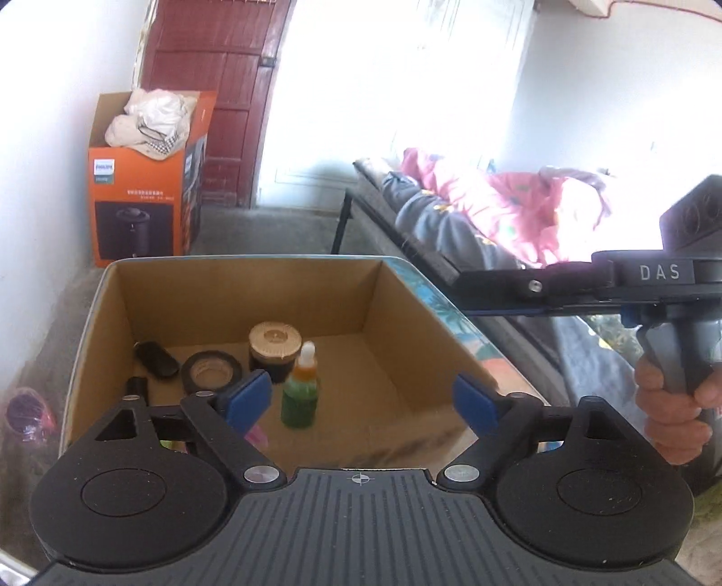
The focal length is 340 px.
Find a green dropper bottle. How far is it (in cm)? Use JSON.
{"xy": [300, 392], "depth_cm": 27.0}
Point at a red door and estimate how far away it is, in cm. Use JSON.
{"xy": [226, 90], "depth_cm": 148.6}
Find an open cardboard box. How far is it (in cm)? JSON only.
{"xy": [397, 325], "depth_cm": 37.0}
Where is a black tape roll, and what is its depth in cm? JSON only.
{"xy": [212, 371], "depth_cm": 31.2}
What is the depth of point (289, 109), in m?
1.670
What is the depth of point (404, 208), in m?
0.898
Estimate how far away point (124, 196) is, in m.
0.975
